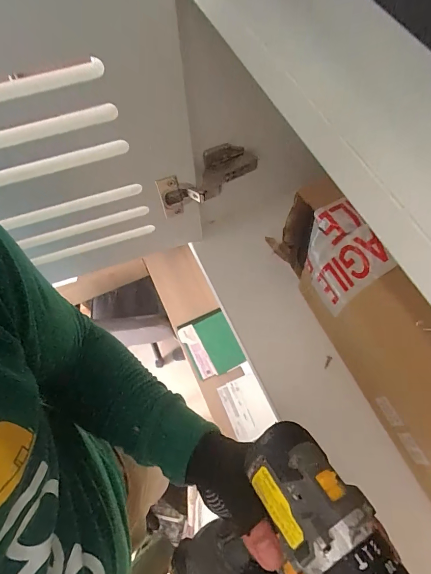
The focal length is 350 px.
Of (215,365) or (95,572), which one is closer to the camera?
(95,572)

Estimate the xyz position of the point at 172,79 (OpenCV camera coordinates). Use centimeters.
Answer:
(-3.7, -18.1, 30.6)

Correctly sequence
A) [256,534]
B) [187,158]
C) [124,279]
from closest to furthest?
[256,534] < [187,158] < [124,279]

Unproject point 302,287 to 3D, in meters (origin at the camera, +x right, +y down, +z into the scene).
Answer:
(0.105, 0.000, 0.426)

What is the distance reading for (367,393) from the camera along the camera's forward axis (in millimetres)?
363

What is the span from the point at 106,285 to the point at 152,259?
30.6 centimetres

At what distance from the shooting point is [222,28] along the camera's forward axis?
0.643 feet

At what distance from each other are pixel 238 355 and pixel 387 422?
0.983 meters

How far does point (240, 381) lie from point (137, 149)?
3.444ft

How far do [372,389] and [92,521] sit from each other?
29.2cm

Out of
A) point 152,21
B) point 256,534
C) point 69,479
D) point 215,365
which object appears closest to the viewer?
point 256,534

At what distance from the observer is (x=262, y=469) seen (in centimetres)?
23.6

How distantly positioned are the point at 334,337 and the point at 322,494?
0.632 feet

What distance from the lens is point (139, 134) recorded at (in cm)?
39.1

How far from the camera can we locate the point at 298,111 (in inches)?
8.94

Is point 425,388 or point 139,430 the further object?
point 139,430

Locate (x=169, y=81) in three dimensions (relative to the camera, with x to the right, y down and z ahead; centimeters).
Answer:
(-4.1, -18.3, 31.2)

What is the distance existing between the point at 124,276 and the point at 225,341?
621 millimetres

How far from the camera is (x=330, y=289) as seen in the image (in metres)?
0.347

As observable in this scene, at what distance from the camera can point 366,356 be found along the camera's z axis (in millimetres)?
341

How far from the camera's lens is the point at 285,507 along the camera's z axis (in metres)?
0.220

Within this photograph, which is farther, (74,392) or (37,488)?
(74,392)

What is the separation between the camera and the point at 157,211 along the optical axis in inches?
16.13
